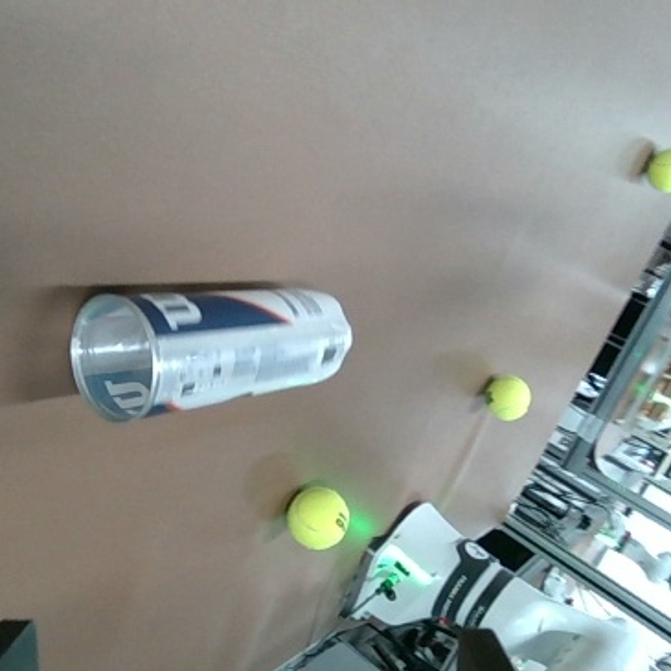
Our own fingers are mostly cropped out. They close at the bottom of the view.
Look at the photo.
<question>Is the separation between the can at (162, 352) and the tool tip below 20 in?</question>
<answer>yes</answer>
